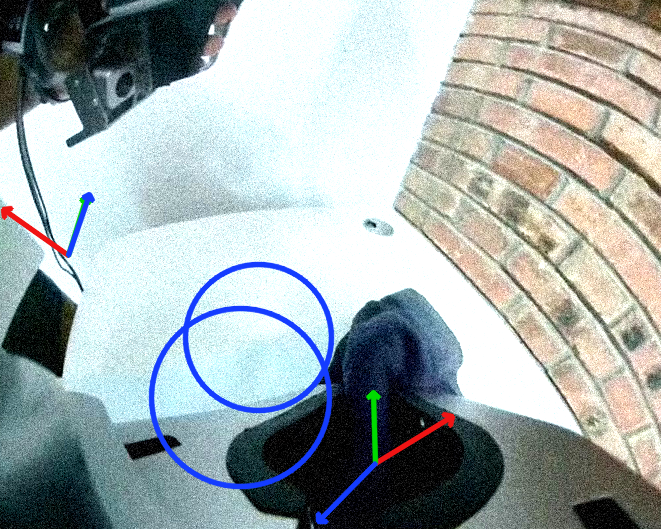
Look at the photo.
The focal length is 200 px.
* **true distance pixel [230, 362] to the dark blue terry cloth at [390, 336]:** 15.8 centimeters.
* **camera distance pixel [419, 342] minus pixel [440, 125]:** -22.3 centimeters.
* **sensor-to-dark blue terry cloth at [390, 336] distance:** 9.8 centimeters.
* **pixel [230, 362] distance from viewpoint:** 17.1 centimeters.
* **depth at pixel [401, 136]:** 37.0 centimeters.
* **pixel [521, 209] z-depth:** 21.5 centimeters.
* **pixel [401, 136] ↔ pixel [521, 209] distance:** 27.7 centimeters.
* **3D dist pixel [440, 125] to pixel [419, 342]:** 42.5 centimeters.
